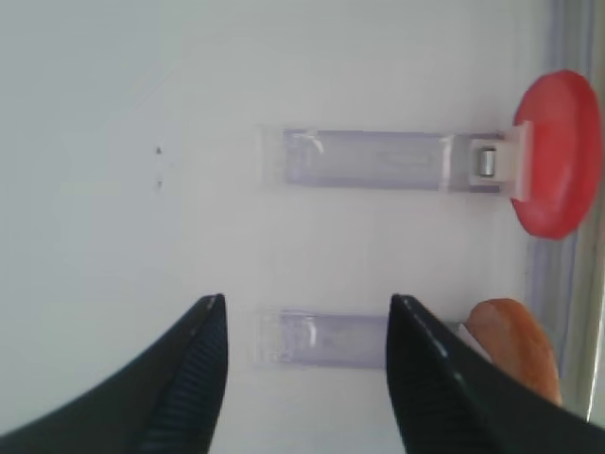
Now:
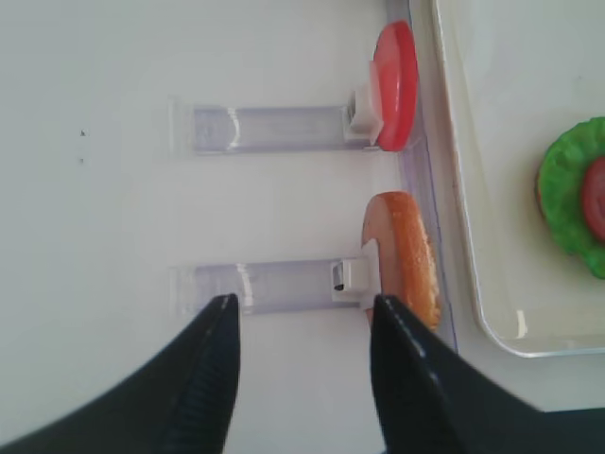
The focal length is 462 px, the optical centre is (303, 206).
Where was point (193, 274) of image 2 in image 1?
[278, 321]
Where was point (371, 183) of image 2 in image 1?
[491, 236]
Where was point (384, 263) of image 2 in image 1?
hidden
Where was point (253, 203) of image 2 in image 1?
[347, 249]
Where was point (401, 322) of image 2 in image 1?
on the gripper
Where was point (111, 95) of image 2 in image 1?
[188, 103]
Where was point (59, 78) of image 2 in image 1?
[127, 76]
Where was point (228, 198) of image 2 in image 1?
[319, 240]
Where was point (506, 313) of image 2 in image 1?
out of view
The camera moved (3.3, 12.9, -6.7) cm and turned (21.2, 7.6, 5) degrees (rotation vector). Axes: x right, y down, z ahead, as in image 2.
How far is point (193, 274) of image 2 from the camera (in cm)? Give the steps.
Same point in image 1: (278, 321)
Lens distortion: small
Without the rotation = (278, 321) rotated by (-21.2, -7.6, -5) degrees = (225, 541)
Parallax in y = 541 - 274 = 267 px
Pixels from centre = 541 - 206 = 335 px
Depth = (focal length × move down - pixels from centre × move ahead) / parallax = (462 × 12.9 - 335 × (-6.7)) / 267 = (5959.8 - (-2244.5)) / 267 = 8204.3 / 267 = 30.7 cm
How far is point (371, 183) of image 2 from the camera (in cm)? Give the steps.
Same point in image 1: (491, 236)
Lens distortion: small
Without the rotation = (491, 236) rotated by (-21.2, -7.6, -5) degrees = (445, 399)
Parallax in y = 399 - 183 = 216 px
Pixels from centre = 399 - 206 = 193 px
Depth = (focal length × move down - pixels from centre × move ahead) / parallax = (462 × 12.9 - 193 × (-6.7)) / 216 = (5959.8 - (-1293.1)) / 216 = 7252.9 / 216 = 33.6 cm
